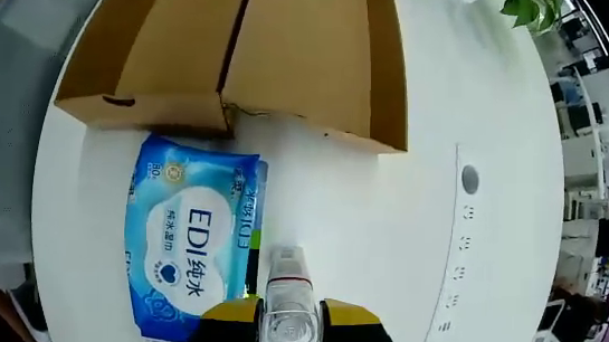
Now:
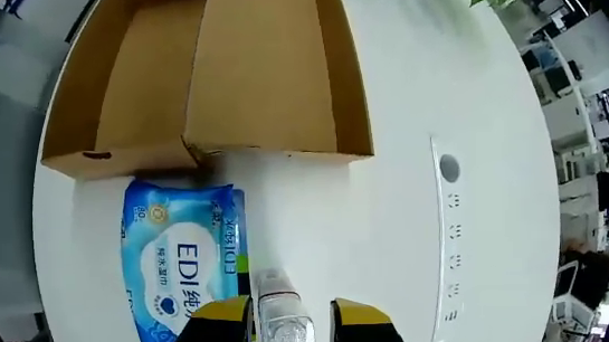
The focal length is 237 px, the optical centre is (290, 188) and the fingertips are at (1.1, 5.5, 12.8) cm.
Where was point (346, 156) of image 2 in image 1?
[382, 146]
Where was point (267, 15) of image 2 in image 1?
out of view
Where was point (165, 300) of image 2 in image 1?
[167, 266]
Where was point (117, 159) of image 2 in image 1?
[140, 108]
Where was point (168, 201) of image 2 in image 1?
[187, 161]
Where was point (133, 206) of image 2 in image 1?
[148, 161]
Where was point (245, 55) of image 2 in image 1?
[294, 25]
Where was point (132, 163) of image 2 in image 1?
[155, 116]
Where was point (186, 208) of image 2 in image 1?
[206, 171]
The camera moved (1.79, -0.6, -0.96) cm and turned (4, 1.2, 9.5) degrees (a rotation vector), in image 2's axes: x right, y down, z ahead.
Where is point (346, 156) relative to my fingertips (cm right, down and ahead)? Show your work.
In image 1: (382, 146)
Lens distortion: too large to triangulate
Depth ≈ 19.2 cm
Right of the camera ≈ 4.7 cm
Down from the camera ≈ -2.7 cm
Offset = (right, down, depth) - fingertips = (4.7, -2.7, 19.2) - (1.1, 5.5, 12.8) = (3.6, -8.2, 6.4) cm
Is that point where the fingertips would close? no
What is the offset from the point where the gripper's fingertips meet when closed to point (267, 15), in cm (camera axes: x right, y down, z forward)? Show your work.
In image 1: out of view, so can't triangulate
Depth ≈ 20.2 cm
Right of the camera ≈ -2.4 cm
Down from the camera ≈ -18.6 cm
Offset = (right, down, depth) - fingertips = (-2.4, -18.6, 20.2) - (1.1, 5.5, 12.8) = (-3.5, -24.1, 7.4) cm
Is that point where the fingertips would close? no
